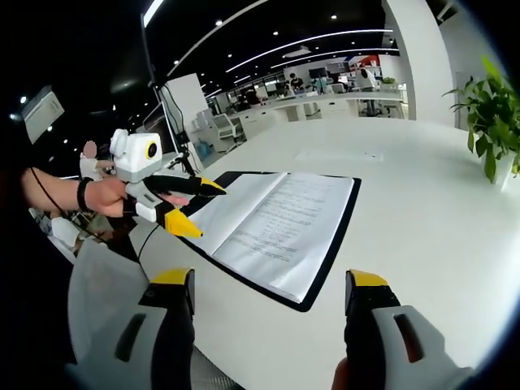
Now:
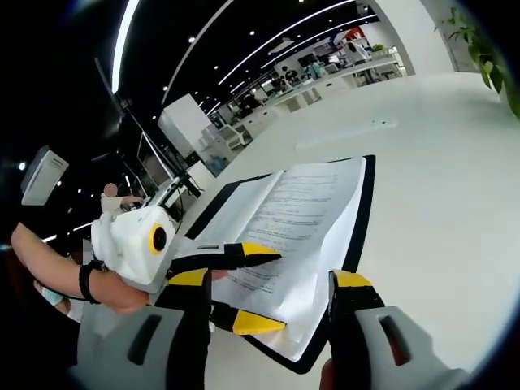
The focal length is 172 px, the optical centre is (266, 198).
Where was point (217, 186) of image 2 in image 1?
[216, 171]
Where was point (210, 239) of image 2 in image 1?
[215, 214]
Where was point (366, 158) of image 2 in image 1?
[354, 179]
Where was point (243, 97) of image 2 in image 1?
[245, 90]
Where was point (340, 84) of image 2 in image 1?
[342, 106]
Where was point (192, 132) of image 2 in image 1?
[188, 111]
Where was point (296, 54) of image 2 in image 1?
[308, 64]
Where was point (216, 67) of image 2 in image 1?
[230, 55]
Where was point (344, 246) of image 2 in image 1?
[333, 232]
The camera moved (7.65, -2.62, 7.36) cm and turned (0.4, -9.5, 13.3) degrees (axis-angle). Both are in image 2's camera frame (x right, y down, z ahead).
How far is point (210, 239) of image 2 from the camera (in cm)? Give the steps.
Same point in image 1: (215, 214)
Lens distortion: small
Corrected for the turn = (215, 214) rotated by (-0.4, 9.5, -13.3) degrees = (250, 222)
Shift in x = 250 − 210 = 40 px
Pixels from centre = 250 − 266 = -16 px
Depth = (focal length × move right − pixels from centre × move ahead) ÷ shift = (172 × 7.65 − (-16) × 7.36) ÷ 40 = (1315.8 − (-117.76)) ÷ 40 = 1433.56 ÷ 40 = 35.8 cm
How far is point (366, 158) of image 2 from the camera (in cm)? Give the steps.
Same point in image 1: (354, 179)
Lens distortion: too large to triangulate
Depth ≈ 25.6 cm
